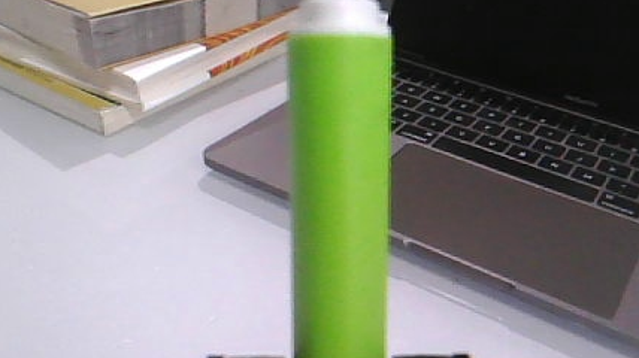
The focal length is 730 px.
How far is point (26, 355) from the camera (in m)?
0.277
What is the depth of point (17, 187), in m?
0.368
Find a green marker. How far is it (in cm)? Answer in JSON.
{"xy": [339, 45], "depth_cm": 9.1}
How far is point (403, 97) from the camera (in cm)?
47.5
